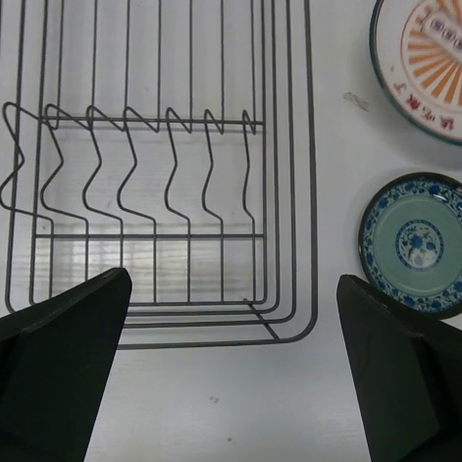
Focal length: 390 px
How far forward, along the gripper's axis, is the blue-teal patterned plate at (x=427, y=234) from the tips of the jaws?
0.176 m from the fingertips.
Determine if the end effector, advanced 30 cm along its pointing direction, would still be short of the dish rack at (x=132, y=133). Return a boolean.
False
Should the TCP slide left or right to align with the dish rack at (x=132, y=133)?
Easy: left.
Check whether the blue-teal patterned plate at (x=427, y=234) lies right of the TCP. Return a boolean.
True
